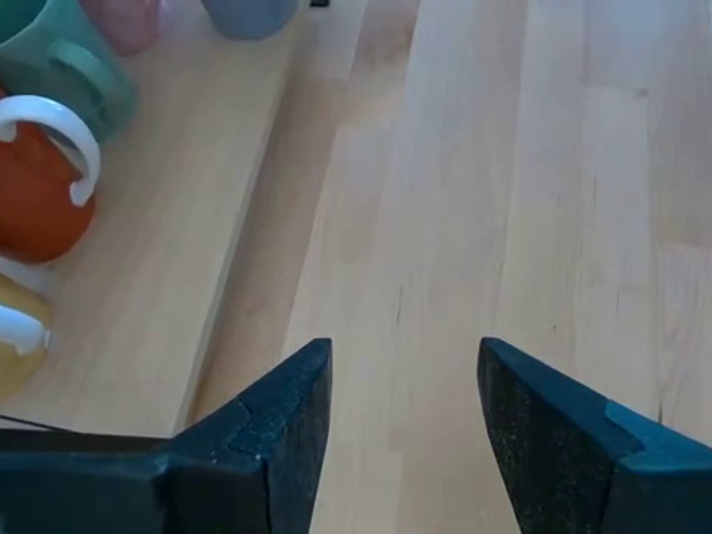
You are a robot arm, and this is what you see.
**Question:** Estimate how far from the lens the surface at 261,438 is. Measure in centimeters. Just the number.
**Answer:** 6.2

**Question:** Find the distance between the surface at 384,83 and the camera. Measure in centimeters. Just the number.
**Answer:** 39.9

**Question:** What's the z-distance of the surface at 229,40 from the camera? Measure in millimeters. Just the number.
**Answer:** 380

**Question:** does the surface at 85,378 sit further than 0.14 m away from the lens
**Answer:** Yes.

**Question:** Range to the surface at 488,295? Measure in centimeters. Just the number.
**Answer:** 32.1

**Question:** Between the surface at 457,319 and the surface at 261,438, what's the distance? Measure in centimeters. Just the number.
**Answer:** 26.9

